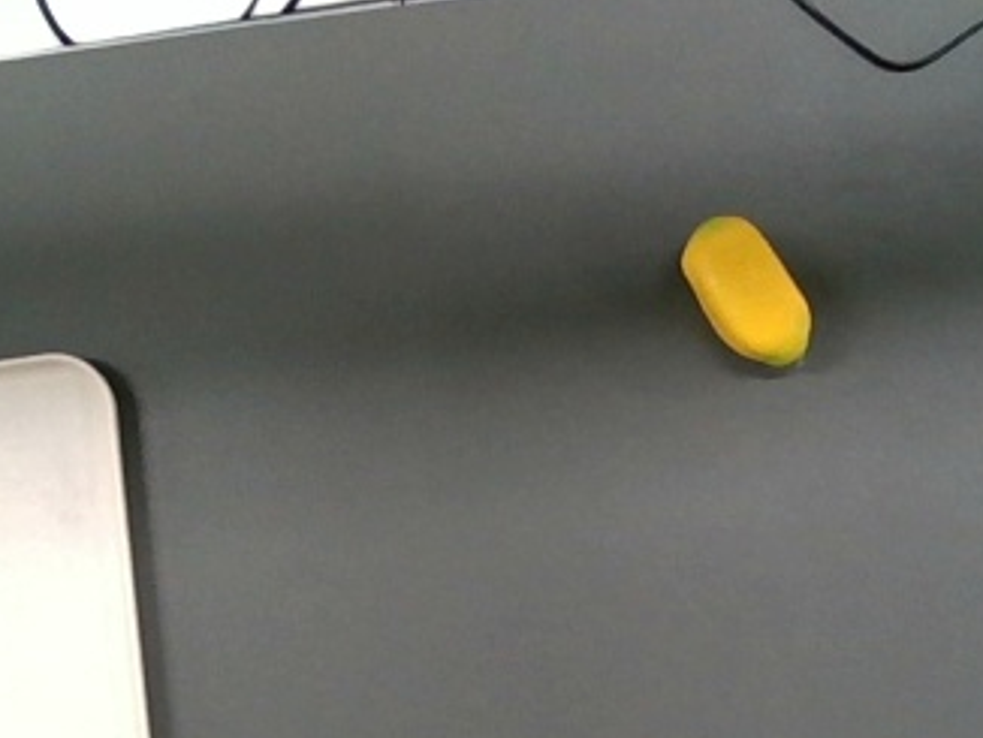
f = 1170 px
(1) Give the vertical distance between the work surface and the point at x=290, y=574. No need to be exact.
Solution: Approximately 0 mm
